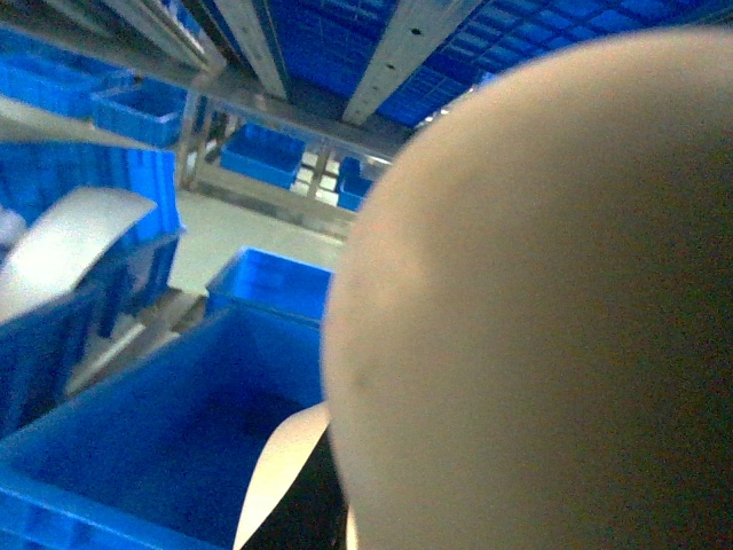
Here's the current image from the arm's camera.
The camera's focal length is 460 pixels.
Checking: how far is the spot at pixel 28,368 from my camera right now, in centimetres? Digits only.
44.2
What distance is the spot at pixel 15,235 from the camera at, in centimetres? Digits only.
58.4
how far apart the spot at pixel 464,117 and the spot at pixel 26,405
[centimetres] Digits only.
56.1
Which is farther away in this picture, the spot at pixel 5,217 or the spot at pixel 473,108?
spot at pixel 5,217
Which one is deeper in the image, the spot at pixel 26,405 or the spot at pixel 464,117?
spot at pixel 26,405
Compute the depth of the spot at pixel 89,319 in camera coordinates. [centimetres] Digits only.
56.9
